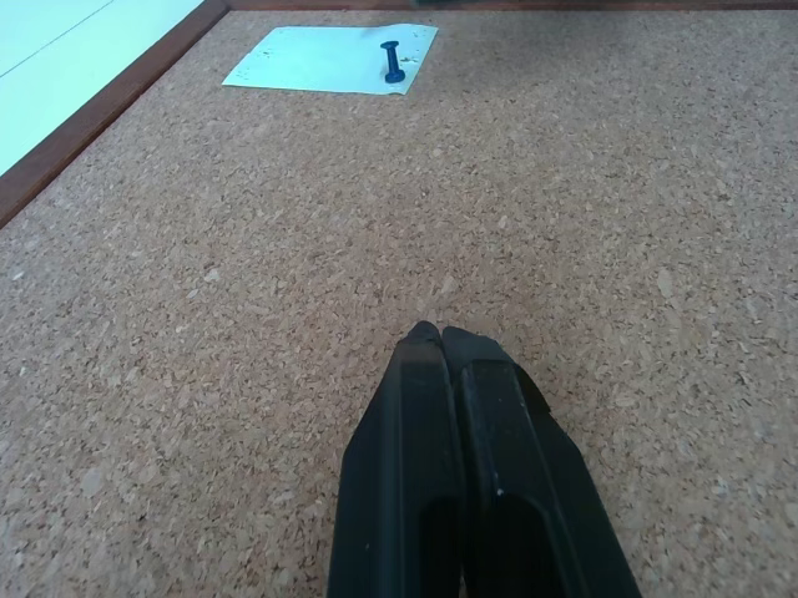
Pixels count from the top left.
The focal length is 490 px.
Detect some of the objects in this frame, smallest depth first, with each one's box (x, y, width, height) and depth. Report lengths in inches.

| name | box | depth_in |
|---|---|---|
| cork board | [0, 12, 798, 585] | 4.8 |
| blue push pin | [380, 41, 25, 42] | 7.1 |
| white paper piece | [223, 24, 215, 71] | 7.9 |

